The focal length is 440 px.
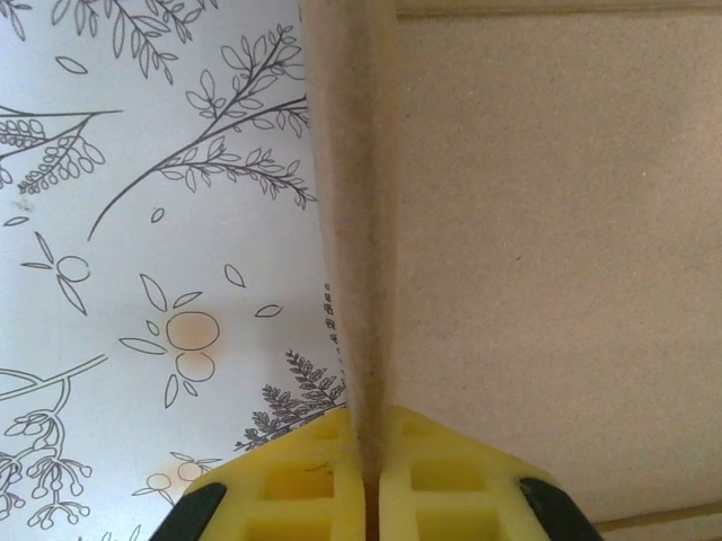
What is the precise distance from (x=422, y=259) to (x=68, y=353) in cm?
9.1

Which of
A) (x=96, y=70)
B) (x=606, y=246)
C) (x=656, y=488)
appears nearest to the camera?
(x=96, y=70)

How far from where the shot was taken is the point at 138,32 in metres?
0.089

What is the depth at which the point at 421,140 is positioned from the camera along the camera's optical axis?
101 millimetres

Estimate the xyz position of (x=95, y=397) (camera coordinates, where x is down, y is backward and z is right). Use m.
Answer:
(0.032, -0.112, -0.069)

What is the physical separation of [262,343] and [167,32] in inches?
2.89

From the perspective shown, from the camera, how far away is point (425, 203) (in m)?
0.106

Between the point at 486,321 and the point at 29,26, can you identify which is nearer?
the point at 29,26

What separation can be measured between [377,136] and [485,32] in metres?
0.035

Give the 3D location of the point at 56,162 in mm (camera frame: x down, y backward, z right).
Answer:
(-24, -94, -67)

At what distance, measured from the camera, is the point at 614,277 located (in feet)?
0.392

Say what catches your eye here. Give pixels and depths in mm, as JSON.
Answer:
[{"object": "box floor", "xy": [542, 248], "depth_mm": 113}]

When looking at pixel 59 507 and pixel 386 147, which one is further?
pixel 59 507

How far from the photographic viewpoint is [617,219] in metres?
0.114

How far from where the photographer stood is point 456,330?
0.117 meters

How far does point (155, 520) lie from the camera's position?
12.6 centimetres

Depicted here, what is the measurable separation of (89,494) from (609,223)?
15.8 centimetres

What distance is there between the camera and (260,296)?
0.360ft
